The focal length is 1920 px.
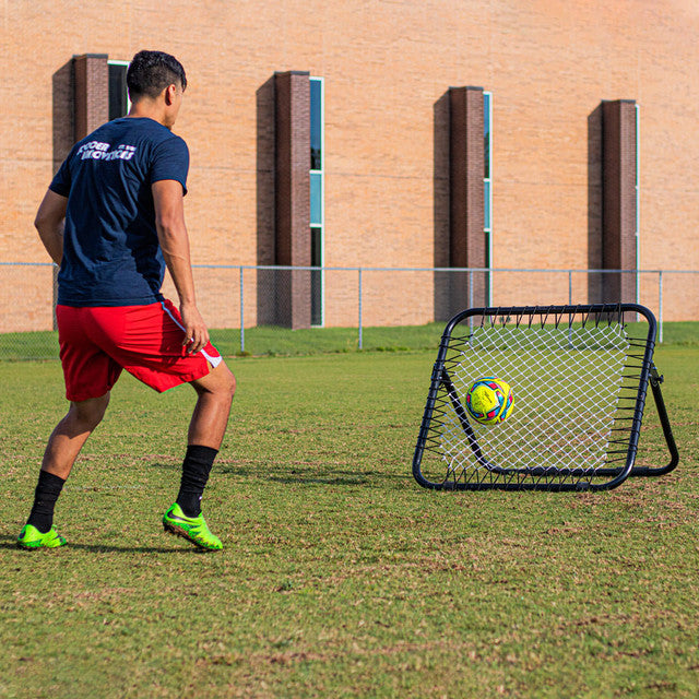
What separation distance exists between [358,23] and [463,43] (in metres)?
5.44

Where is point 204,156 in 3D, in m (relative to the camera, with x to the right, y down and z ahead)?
(-4.70, -6.26, 62.28)

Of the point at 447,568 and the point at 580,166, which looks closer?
the point at 447,568

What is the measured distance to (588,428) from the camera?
62.9 ft

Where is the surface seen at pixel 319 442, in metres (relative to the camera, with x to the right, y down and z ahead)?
(-0.27, 0.84, 17.23)

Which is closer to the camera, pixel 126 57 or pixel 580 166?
pixel 126 57

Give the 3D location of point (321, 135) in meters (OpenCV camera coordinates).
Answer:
(-0.95, -7.31, 65.62)

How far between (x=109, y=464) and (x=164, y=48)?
1856 inches

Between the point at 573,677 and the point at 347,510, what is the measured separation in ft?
17.6

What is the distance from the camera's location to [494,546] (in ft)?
31.1

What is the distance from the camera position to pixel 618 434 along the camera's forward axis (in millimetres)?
18453

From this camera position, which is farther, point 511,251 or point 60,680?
point 511,251

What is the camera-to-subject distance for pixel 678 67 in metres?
79.4

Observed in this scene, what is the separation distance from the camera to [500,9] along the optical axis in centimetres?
7131

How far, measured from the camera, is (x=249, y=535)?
10.1 meters

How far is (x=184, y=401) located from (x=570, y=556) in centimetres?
1619

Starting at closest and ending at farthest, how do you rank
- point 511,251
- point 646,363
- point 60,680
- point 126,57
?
1. point 60,680
2. point 646,363
3. point 126,57
4. point 511,251

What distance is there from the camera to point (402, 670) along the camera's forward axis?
20.3 ft

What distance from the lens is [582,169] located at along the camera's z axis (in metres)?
75.8

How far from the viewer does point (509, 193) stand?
72375 mm

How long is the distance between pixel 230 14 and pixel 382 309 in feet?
38.0

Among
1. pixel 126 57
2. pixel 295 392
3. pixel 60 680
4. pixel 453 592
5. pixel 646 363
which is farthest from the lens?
pixel 126 57

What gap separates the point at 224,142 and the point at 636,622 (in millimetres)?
56587
